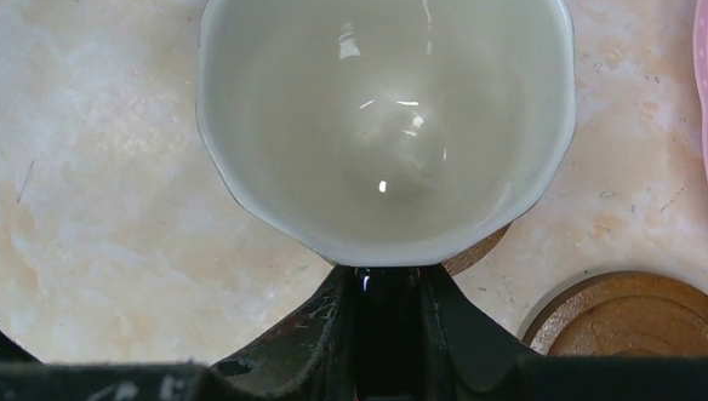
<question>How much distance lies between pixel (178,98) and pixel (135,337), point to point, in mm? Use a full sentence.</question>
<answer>The straight-line distance between pixel (178,98) and pixel (135,337) is 110 mm.</answer>
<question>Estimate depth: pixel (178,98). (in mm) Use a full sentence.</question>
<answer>Relative to the camera, pixel (178,98) sits at a depth of 246 mm.</answer>
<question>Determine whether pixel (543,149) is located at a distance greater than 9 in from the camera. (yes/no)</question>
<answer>No.</answer>
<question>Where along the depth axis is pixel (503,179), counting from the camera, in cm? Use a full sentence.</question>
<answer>Seen from the camera, pixel (503,179) lies at a depth of 11.7 cm.</answer>
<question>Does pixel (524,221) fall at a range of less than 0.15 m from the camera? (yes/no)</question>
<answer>No.</answer>
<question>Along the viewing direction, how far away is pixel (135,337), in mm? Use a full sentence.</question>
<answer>In camera coordinates, pixel (135,337) has a depth of 248 mm.</answer>
